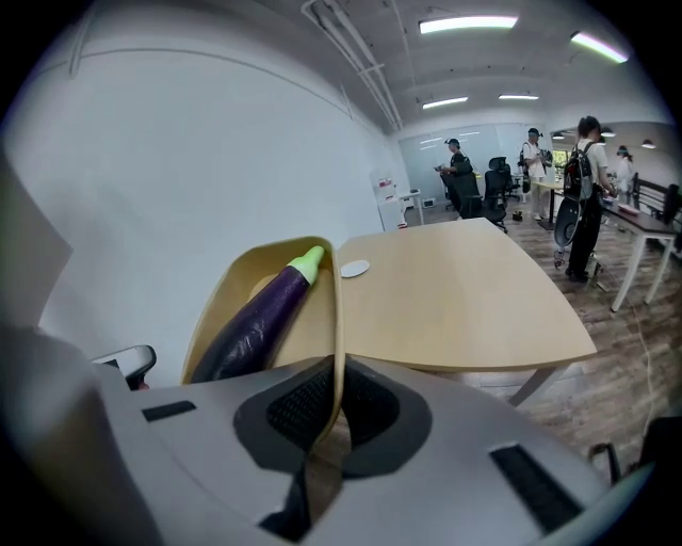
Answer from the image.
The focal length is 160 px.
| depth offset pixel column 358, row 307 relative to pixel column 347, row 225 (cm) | -79 |
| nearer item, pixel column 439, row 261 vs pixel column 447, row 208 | pixel column 439, row 261 |
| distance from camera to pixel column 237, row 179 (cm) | 53 |
